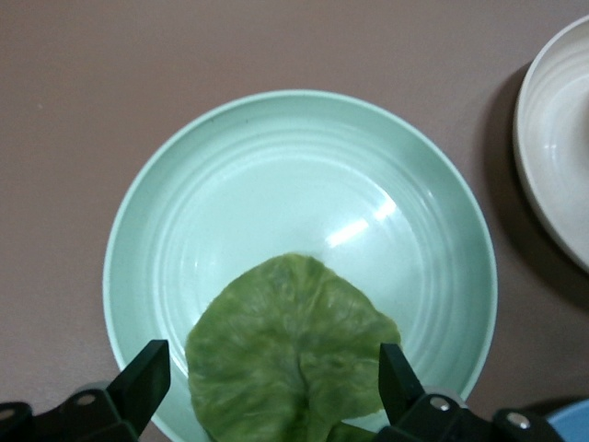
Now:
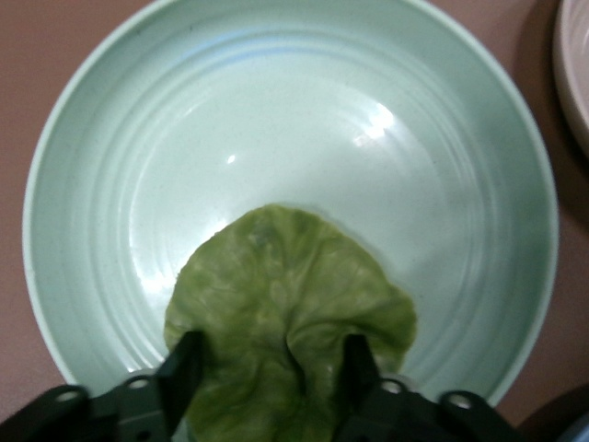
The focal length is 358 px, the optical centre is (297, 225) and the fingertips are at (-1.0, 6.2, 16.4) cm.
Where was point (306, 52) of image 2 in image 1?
[323, 143]
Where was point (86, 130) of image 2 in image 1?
[159, 184]
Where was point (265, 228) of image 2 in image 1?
[282, 271]
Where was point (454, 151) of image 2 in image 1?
[427, 223]
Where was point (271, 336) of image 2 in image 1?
[280, 357]
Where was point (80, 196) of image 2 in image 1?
[146, 232]
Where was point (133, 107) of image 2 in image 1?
[196, 169]
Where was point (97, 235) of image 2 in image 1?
[153, 263]
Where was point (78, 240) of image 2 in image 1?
[140, 266]
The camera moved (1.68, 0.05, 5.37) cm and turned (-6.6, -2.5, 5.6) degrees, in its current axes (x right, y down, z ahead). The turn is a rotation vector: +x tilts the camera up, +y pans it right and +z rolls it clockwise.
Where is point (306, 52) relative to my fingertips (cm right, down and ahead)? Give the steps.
Same point in image 1: (323, 143)
Lens distortion: small
Without the rotation = (323, 143) rotated by (6.6, 2.5, -5.6) degrees = (329, 95)
Shift in y = 95 − 52 = 43 px
Pixels from centre = 95 − 225 = -130 px
Depth = (focal length × move down − pixels from centre × move ahead) ÷ shift = (358 × 0.05 − (-130) × 5.37) ÷ 43 = (17.9 − (-698.1)) ÷ 43 = 716 ÷ 43 = 16.7 cm
Right of the camera = (x − centre x) × depth ÷ focal length = (306 − 297) × 16.7 ÷ 358 = 0.4 cm
Down from the camera = (y − centre y) × depth ÷ focal length = (52 − 225) × 16.7 ÷ 358 = -8.1 cm
Offset = (right, down, depth) − fingertips = (0.4, -8.1, 16.7) − (-1.0, 6.2, 16.4) = (1.4, -14.3, 0.3) cm
Is that point where the fingertips would close? no
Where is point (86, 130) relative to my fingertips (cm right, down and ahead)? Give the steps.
Same point in image 1: (159, 184)
Lens distortion: small
Without the rotation = (159, 184) rotated by (6.6, 2.5, -5.6) degrees = (169, 156)
Shift in x = 169 − 86 = 83 px
Pixels from centre = 169 − 297 = -128 px
Depth = (focal length × move right − pixels from centre × move ahead) ÷ shift = (358 × 1.68 − (-128) × 5.37) ÷ 83 = (601.44 − (-687.36)) ÷ 83 = 1288.8 ÷ 83 = 15.5 cm
Right of the camera = (x − centre x) × depth ÷ focal length = (86 − 297) × 15.5 ÷ 358 = -9.1 cm
Down from the camera = (y − centre y) × depth ÷ focal length = (130 − 225) × 15.5 ÷ 358 = -4.1 cm
Offset = (right, down, depth) − fingertips = (-9.1, -4.1, 15.5) − (-1.0, 6.2, 16.4) = (-8.1, -10.3, -0.9) cm
Is that point where the fingertips would close? no
